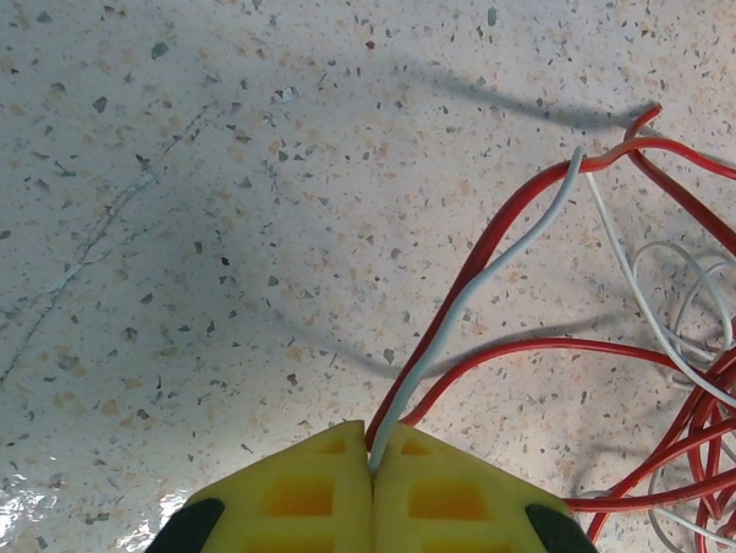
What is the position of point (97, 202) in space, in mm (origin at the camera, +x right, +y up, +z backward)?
(-62, 17, -109)

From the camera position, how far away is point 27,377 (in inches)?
4.14

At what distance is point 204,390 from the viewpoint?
0.118 m

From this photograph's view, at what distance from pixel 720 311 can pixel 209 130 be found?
0.608ft

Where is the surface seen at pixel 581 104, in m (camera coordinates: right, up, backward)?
(0.069, 0.056, -0.154)

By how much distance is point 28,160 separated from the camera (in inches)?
4.09

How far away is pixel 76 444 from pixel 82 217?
0.053 m

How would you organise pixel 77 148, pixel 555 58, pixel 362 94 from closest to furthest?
pixel 77 148, pixel 362 94, pixel 555 58

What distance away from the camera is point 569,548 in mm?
53

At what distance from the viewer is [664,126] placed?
6.55 inches

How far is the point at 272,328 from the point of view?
0.123 m

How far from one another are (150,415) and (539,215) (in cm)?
12.4

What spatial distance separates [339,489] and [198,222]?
0.249 feet

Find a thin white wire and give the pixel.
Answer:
[487, 275]

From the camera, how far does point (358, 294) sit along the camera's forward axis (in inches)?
5.14

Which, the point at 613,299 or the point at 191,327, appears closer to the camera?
the point at 191,327

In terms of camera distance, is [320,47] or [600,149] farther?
[600,149]

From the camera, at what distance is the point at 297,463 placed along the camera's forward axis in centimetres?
7.3
